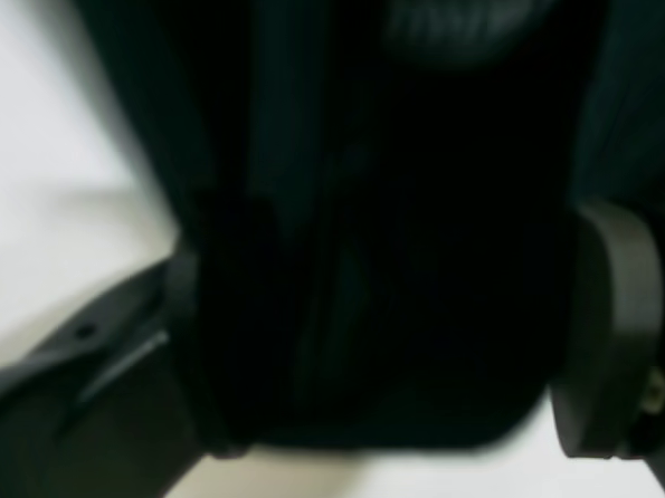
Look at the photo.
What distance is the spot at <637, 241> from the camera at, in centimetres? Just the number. 8
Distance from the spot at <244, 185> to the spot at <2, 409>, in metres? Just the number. 0.06
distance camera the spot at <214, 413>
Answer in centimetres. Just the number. 9
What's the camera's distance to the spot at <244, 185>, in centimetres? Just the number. 12
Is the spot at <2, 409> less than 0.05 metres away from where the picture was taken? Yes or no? No
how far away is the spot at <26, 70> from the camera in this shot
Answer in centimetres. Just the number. 13
